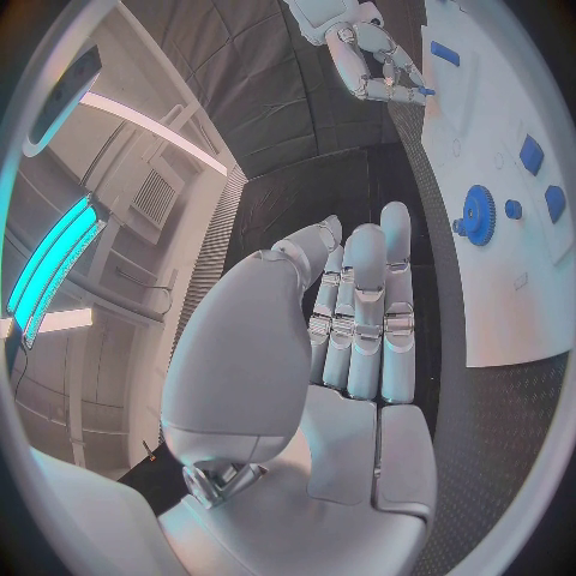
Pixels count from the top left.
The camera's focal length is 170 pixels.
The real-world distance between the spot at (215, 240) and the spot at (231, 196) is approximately 0.384 m.
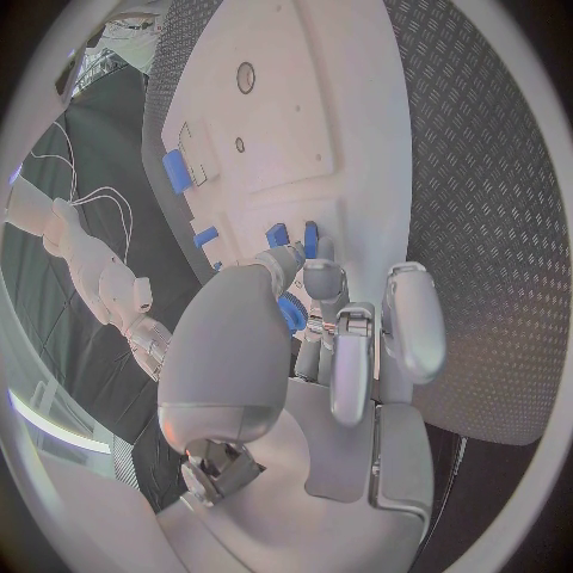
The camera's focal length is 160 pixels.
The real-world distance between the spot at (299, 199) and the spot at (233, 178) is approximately 0.094 m.
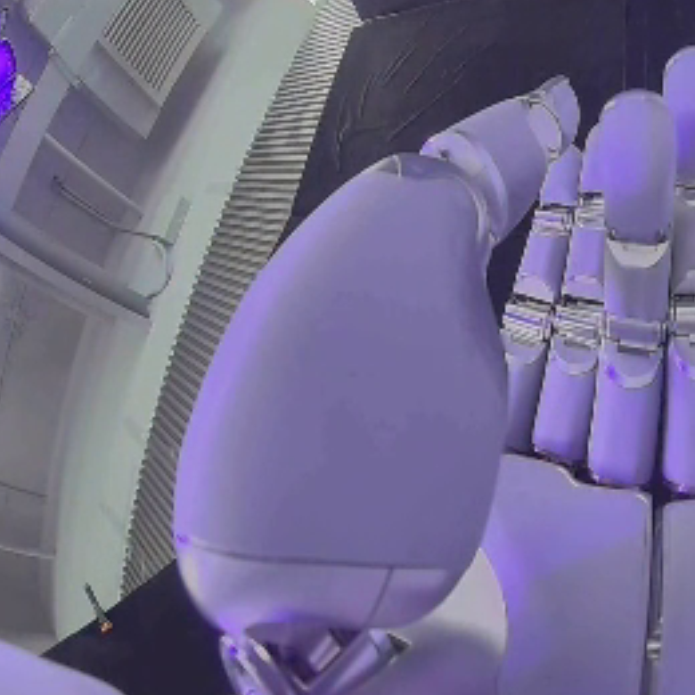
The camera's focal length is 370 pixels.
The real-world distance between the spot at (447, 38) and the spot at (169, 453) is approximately 1.427 m.
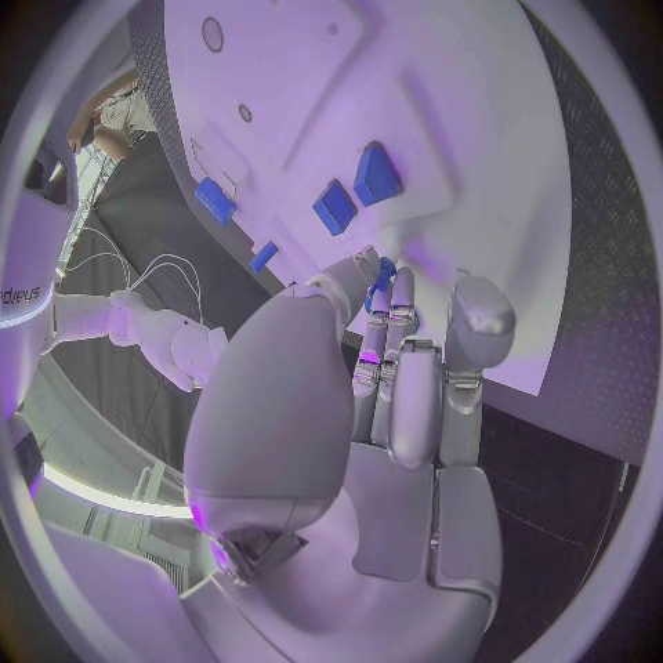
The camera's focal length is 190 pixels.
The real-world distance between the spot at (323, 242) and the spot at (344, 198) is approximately 0.074 m.
